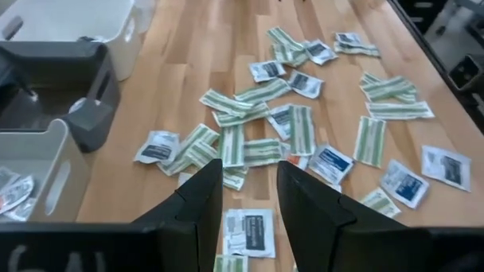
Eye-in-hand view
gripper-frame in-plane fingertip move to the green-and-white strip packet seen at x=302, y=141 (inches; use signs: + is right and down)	(3.5, 3.1)
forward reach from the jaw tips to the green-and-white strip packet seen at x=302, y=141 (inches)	9.2
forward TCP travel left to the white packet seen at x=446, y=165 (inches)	8.0
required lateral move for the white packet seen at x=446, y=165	right
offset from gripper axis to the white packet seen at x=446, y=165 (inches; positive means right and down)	(10.7, 4.0)
